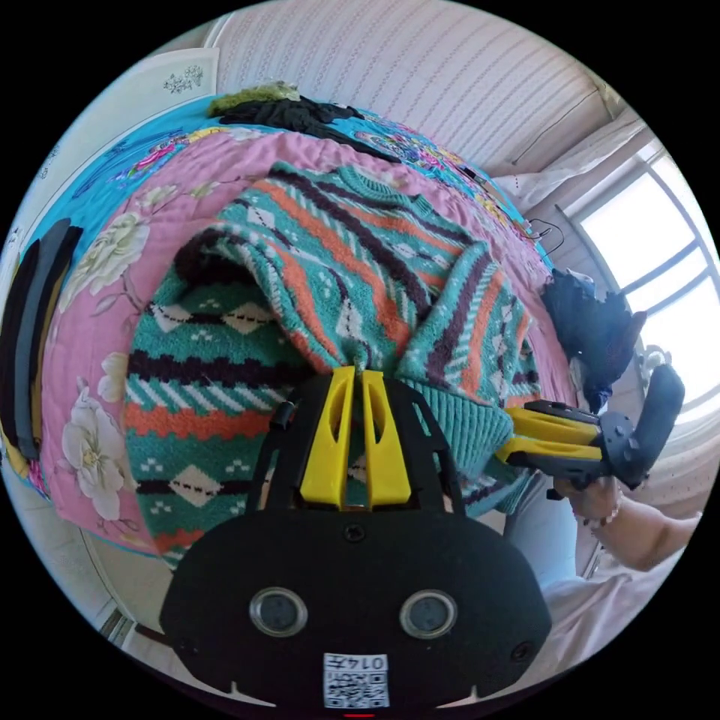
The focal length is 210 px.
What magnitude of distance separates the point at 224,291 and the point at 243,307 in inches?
1.03

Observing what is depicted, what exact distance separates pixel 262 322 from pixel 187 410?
3.86 inches

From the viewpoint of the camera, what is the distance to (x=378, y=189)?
0.331 metres

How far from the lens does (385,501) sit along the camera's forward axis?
0.197 feet

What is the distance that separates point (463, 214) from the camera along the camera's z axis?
47.9cm

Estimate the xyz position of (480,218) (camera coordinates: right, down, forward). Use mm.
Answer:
(397, -503, 542)

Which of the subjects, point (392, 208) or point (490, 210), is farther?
point (490, 210)

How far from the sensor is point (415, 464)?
0.070m

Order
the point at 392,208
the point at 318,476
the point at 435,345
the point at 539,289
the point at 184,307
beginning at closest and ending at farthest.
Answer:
the point at 318,476
the point at 184,307
the point at 435,345
the point at 392,208
the point at 539,289

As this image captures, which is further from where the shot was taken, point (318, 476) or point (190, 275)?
point (190, 275)

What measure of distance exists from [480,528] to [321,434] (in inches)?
2.54

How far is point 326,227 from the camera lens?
0.741ft

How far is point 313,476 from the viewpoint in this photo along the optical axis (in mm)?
65

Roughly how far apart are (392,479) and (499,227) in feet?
3.250

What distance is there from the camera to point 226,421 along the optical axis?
0.475ft

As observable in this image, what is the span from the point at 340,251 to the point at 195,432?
0.229 metres

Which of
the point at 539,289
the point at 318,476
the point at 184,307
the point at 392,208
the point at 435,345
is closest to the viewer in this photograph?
the point at 318,476

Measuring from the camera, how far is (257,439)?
0.154 meters

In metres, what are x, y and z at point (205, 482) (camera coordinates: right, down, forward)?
(-0.127, 0.092, 0.127)

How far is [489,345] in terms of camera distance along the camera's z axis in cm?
28.0

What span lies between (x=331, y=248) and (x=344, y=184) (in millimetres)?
196

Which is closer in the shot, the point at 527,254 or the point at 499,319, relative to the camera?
the point at 499,319

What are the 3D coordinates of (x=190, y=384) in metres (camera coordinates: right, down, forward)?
(-0.136, 0.013, 0.134)
